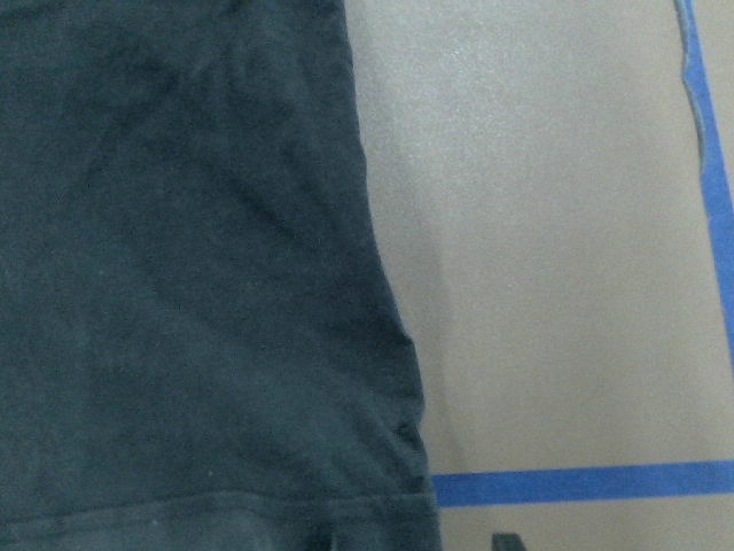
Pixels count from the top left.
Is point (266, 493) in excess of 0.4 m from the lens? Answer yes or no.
no
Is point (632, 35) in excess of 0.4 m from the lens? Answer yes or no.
no
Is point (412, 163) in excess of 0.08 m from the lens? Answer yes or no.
yes
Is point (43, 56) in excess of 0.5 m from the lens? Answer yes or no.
no
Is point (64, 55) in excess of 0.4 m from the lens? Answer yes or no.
no
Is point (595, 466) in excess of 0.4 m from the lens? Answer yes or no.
no
